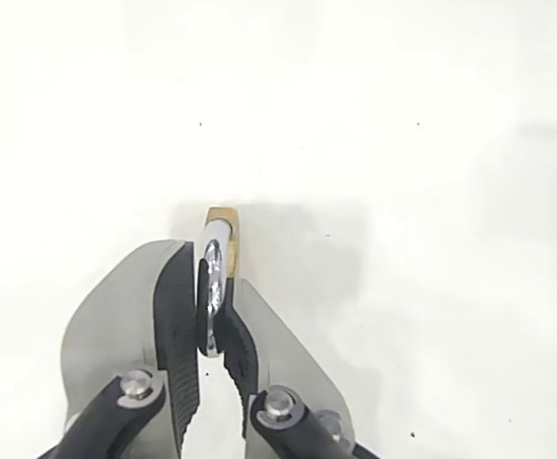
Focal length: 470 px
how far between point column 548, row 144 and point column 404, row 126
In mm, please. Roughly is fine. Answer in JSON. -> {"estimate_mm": 49}
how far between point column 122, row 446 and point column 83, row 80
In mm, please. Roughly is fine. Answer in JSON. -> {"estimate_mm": 145}
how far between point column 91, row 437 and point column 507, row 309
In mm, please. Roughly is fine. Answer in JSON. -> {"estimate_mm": 153}
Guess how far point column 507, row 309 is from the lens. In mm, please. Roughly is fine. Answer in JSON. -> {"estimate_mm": 177}
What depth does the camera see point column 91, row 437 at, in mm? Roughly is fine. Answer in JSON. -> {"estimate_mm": 74}
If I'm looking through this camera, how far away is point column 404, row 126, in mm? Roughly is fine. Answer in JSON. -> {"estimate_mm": 175}
